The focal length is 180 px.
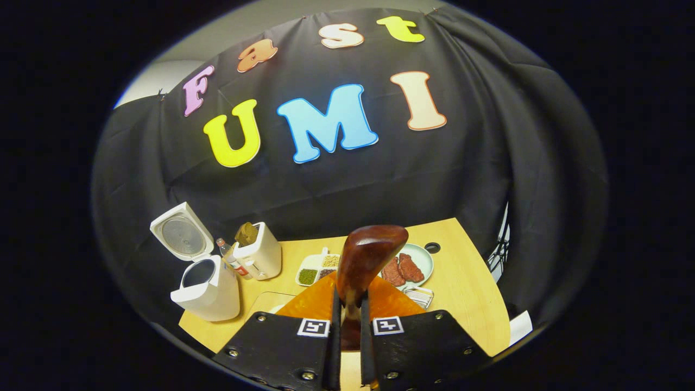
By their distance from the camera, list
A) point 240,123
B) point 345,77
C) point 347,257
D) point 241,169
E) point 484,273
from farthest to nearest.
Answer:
point 241,169 > point 240,123 > point 345,77 > point 484,273 > point 347,257

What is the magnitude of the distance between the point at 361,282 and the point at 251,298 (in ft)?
2.027

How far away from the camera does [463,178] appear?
2.060 feet

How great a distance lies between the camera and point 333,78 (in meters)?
0.511

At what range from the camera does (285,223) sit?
0.804 m

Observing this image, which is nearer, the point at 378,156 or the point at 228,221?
the point at 378,156

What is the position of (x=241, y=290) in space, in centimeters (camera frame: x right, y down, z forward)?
(-41.2, 39.7, 49.1)

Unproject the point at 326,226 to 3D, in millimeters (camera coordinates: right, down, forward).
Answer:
(-104, 139, 807)

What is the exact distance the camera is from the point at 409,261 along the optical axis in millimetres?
468

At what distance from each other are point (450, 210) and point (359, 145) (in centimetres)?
52.7

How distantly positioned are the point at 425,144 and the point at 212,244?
2.977 feet

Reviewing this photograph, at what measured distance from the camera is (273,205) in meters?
0.764

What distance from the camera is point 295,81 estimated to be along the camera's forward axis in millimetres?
513

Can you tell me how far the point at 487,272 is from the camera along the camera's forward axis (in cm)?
33.9

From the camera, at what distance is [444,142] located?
57.9 centimetres

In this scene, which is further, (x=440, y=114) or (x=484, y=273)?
(x=440, y=114)

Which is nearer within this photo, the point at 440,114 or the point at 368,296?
the point at 368,296

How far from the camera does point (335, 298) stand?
93 mm

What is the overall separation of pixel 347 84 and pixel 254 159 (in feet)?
1.692

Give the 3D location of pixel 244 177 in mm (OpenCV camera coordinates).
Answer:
(-477, -118, 693)

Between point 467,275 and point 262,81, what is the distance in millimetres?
1082

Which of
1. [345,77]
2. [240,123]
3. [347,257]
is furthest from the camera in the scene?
[240,123]
